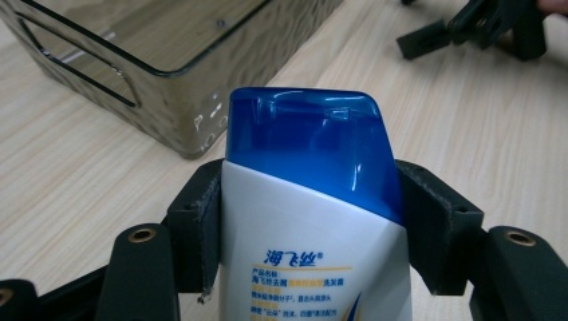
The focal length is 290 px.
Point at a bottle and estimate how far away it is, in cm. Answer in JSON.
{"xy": [314, 249], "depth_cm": 7.1}
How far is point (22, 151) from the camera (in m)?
0.185
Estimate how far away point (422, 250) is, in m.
0.079
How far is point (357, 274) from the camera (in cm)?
7.3
